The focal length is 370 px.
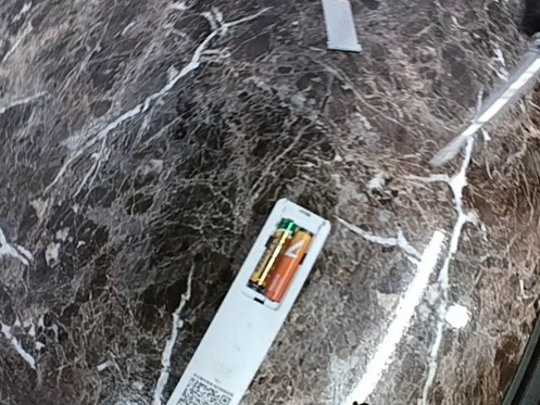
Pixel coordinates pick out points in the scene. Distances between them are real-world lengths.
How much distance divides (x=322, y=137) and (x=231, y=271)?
11.0 cm

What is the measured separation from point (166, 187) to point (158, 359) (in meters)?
0.11

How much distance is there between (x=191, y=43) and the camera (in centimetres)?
27.2

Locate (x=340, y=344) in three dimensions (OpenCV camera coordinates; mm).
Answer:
(44, 87, 217)

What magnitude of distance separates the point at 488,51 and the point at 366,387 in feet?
1.03

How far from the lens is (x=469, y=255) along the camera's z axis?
0.784ft

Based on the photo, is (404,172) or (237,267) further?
(404,172)

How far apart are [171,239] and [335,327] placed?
0.383 feet

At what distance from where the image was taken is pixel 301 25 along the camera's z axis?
0.934ft

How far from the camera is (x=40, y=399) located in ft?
0.62

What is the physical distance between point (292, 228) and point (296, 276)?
2.8 cm

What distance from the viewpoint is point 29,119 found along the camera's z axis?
246 millimetres

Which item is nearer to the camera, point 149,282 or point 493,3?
point 149,282

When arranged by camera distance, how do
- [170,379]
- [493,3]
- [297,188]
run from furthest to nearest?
[493,3] → [297,188] → [170,379]

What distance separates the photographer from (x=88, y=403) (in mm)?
194

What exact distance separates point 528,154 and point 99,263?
347 mm

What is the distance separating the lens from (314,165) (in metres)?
0.25

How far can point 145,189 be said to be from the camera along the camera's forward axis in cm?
23.6

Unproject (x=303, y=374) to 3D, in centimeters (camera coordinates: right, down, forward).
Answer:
(2.1, 10.4, 21.0)

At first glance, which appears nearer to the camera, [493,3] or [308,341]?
[308,341]

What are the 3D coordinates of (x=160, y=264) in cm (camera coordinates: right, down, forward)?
(-6.8, 3.8, 22.3)

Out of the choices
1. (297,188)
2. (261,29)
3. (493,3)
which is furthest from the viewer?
(493,3)

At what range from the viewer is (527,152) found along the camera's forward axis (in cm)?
26.9
